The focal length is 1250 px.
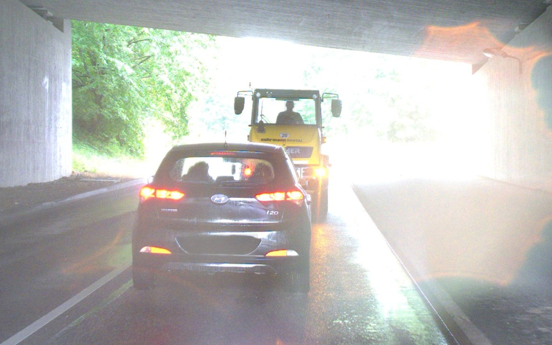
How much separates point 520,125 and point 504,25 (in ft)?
10.5

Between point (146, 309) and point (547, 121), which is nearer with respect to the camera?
point (146, 309)

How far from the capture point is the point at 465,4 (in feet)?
114

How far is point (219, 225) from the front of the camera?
36.9 ft

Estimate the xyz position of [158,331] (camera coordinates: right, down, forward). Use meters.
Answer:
(-1.04, 1.41, 11.12)

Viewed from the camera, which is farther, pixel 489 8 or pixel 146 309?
pixel 489 8

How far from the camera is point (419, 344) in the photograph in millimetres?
9450

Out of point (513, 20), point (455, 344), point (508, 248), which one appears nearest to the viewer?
point (455, 344)

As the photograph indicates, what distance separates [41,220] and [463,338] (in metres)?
13.4

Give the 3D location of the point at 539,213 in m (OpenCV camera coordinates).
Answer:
(4.93, 0.76, 23.43)

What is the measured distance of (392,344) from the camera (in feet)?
30.8

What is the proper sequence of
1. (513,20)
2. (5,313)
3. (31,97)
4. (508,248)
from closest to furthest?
(5,313)
(508,248)
(31,97)
(513,20)

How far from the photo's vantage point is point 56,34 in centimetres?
3645

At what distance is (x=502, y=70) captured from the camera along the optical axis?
141ft

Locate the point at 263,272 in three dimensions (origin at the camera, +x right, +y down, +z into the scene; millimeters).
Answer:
(-111, 901, 11267)

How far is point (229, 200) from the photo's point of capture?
11.3 metres

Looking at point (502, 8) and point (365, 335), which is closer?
point (365, 335)

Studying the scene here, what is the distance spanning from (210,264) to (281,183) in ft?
3.16

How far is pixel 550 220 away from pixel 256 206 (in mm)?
11031

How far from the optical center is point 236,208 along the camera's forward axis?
11.3m

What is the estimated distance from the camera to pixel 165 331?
9.79 m

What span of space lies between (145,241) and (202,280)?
623 mm

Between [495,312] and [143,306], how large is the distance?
313cm
